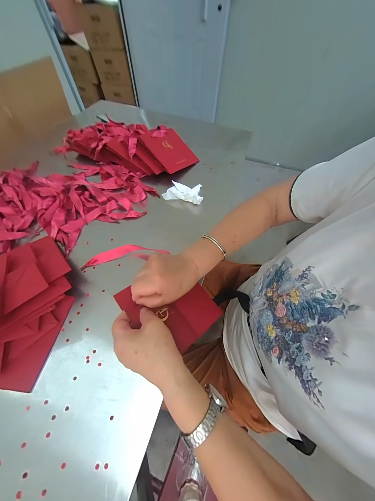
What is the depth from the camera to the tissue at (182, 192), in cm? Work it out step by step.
Edges: (161, 194), (202, 200)
True size parallel to the image plane ≈ 11.2 cm
Size in the image = √((202 - 161)² + (200 - 194)²) = 41 px
Focal length ≈ 170 px
Distance = focal length × true size / size in the image = 170 × 11.2 / 41 = 46.4 cm
